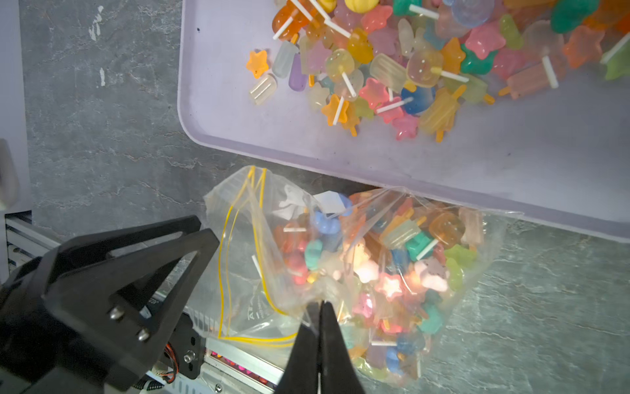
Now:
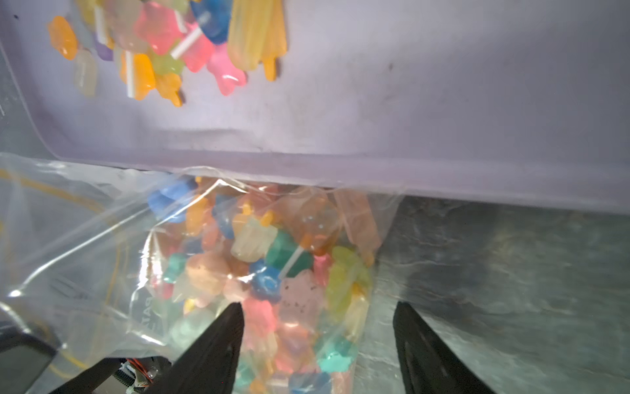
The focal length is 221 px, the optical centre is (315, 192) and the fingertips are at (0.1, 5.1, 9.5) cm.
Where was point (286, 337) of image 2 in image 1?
[405, 301]
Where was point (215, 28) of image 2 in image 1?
[412, 106]
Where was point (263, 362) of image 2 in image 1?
[379, 323]
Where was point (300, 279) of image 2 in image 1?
[433, 260]
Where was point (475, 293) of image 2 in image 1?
[527, 280]
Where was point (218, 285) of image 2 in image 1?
[359, 260]
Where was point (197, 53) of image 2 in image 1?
[391, 113]
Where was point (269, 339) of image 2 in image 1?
[389, 305]
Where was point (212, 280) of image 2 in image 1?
[363, 256]
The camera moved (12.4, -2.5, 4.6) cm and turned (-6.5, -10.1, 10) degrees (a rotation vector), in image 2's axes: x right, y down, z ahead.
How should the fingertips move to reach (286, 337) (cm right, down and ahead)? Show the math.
Match in image 1: (405, 301)
Lens distortion: small
Corrected for the turn = (405, 301) rotated by (6.5, 10.1, -10) degrees = (466, 259)
Shift in x = 466 − 286 = 180 px
Pixels from centre = 466 − 315 = 151 px
Depth = (focal length × move right − pixels from centre × move ahead) / shift = (221 × 12.4 − 151 × 4.6) / 180 = (2740.4 − 694.6) / 180 = 2045.8 / 180 = 11.4 cm
Right of the camera ≈ -1.5 cm
Down from the camera ≈ 7.0 cm
Offset = (right, down, depth) − fingertips = (-1.5, 7.0, 11.4) − (0.1, 5.1, 9.5) = (-1.6, 1.9, 1.9) cm
If I closed now, would that point be between the fingertips? no
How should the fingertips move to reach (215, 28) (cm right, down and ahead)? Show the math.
Match in image 1: (412, 106)
Lens distortion: small
Corrected for the turn = (412, 106) rotated by (6.5, 10.1, -10) degrees = (448, 43)
Shift in x = 448 − 215 = 233 px
Pixels from centre = 448 − 315 = 133 px
Depth = (focal length × move right − pixels from centre × move ahead) / shift = (221 × 12.4 − 133 × 4.6) / 233 = (2740.4 − 611.8) / 233 = 2128.6 / 233 = 9.1 cm
Right of the camera ≈ -4.2 cm
Down from the camera ≈ -6.3 cm
Offset = (right, down, depth) − fingertips = (-4.2, -6.3, 9.1) − (0.1, 5.1, 9.5) = (-4.3, -11.4, -0.4) cm
If I closed now, would that point be between the fingertips? no
